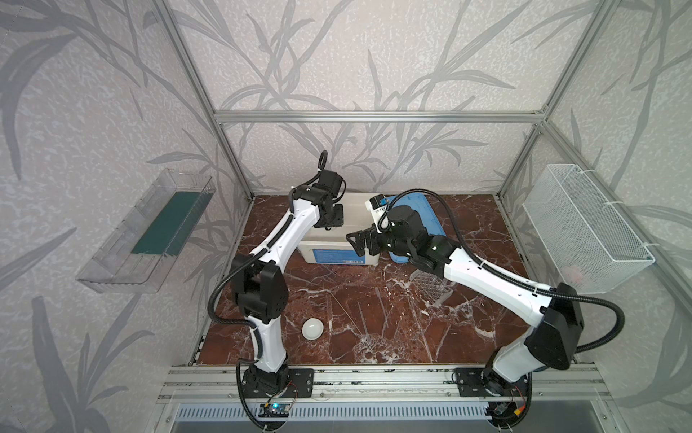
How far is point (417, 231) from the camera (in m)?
0.58
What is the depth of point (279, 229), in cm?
55.3
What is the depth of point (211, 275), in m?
0.99
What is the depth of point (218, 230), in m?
1.04
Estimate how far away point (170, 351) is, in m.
0.78
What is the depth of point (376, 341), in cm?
82.9
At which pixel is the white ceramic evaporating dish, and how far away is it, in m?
(312, 328), 0.839 m
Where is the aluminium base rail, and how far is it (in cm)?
(181, 384), 76.6 cm
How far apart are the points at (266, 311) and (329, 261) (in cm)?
47.7
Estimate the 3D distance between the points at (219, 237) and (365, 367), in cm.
72.5
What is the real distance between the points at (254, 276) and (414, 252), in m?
0.34
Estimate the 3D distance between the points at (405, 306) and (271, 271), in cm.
56.1
